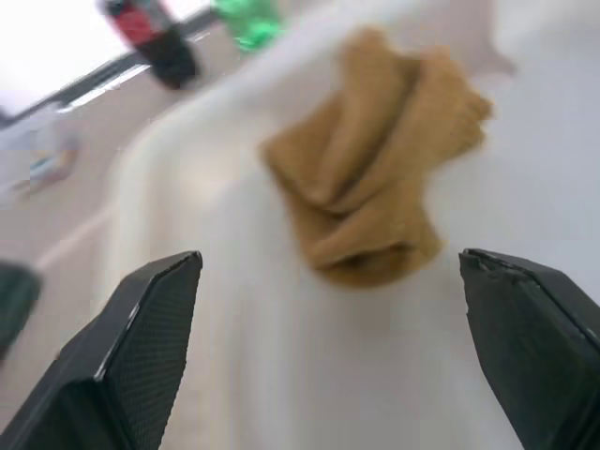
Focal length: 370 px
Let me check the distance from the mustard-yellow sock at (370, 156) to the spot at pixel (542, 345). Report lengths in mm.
Just about 76 mm.

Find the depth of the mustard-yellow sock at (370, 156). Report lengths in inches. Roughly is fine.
Its depth is about 5 in.

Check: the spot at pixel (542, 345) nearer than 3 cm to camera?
Nope.

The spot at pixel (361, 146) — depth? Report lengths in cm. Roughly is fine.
I'd say 12 cm.

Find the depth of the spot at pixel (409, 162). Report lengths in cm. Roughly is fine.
Around 12 cm.

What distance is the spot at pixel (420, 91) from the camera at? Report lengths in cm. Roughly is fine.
12 cm from the camera.

